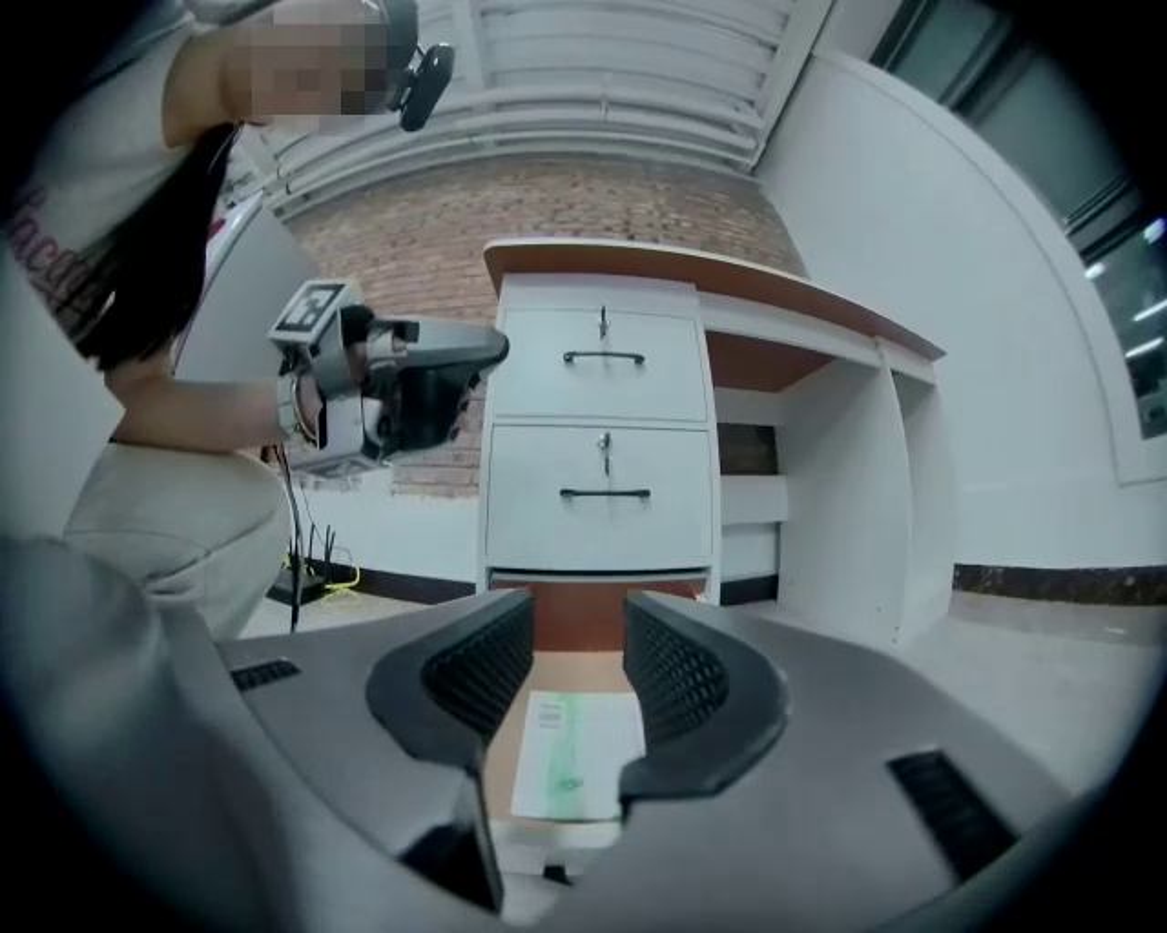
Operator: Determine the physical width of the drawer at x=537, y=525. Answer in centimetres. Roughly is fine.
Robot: 19 centimetres
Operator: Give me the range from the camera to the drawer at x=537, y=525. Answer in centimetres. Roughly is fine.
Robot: 35 centimetres
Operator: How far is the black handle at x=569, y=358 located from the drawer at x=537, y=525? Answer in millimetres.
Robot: 234 millimetres
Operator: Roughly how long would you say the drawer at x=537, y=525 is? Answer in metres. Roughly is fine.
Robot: 0.30 metres
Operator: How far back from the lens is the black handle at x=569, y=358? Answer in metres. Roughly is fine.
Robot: 0.37 metres
